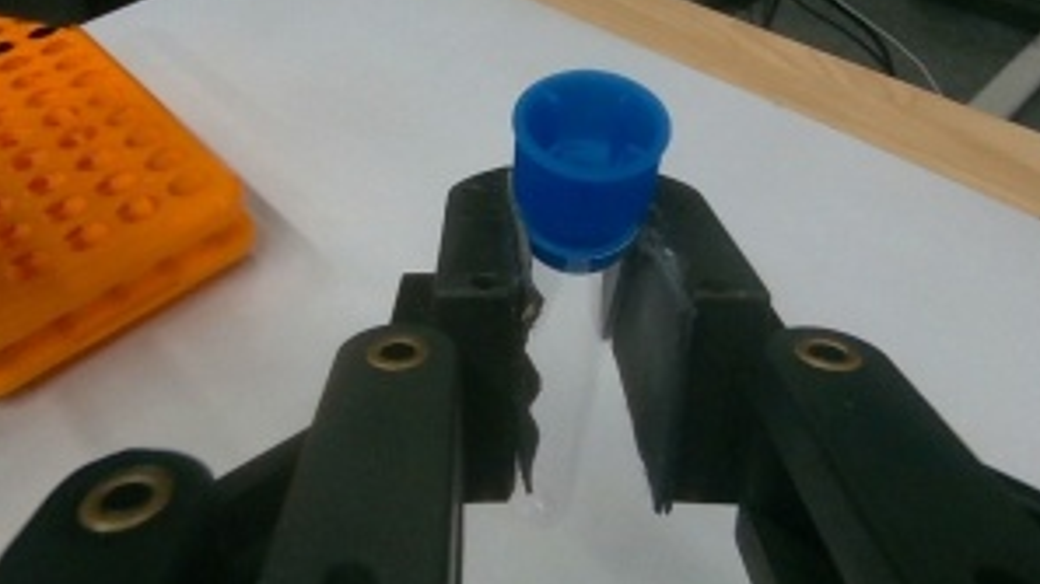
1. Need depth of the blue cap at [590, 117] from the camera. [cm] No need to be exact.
Around 8 centimetres.
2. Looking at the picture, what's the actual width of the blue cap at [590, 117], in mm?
14 millimetres wide.
